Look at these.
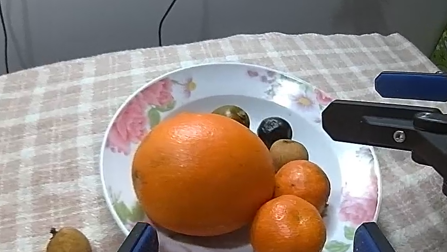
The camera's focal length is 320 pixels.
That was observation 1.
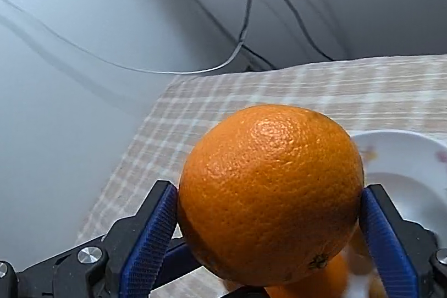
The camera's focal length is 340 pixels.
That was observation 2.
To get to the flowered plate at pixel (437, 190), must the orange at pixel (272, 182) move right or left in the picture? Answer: right
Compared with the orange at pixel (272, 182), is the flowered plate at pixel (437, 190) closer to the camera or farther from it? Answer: farther
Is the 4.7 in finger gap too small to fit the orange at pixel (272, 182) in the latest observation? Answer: no
